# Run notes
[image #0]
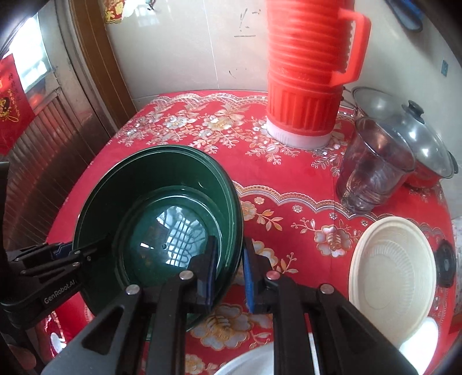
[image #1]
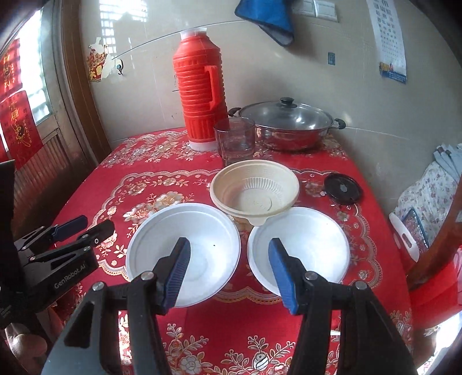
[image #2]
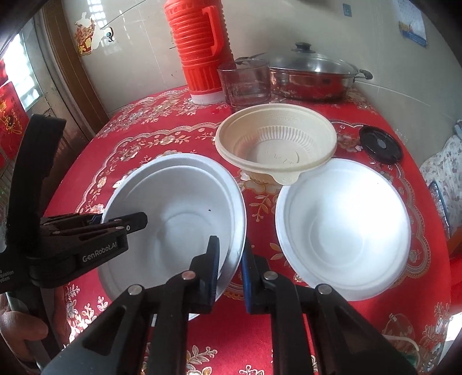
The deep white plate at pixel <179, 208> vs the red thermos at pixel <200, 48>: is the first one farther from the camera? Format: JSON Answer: {"answer": false}
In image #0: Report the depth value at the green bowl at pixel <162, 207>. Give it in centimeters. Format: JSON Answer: {"answer_cm": 19.2}
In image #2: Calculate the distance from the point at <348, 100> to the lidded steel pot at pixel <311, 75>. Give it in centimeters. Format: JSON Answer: {"answer_cm": 13.2}
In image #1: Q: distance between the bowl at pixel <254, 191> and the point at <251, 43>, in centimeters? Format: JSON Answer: {"answer_cm": 49.6}
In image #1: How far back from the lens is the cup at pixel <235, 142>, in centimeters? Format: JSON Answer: {"answer_cm": 34.5}
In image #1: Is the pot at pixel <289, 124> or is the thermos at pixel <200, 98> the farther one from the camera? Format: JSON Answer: {"answer": "pot"}
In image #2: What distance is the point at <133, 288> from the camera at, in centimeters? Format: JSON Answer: {"answer_cm": 6.4}
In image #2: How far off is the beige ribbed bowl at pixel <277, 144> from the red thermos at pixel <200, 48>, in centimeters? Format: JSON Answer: {"answer_cm": 25.9}
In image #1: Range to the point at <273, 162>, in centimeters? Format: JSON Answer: {"answer_cm": 32.6}
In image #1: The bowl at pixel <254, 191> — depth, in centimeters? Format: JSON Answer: {"answer_cm": 34.3}
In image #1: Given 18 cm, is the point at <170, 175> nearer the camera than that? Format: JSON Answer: {"answer": false}
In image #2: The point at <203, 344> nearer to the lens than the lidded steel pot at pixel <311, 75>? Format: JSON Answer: {"answer": true}
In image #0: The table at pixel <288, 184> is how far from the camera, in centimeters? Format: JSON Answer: {"answer_cm": 23.2}
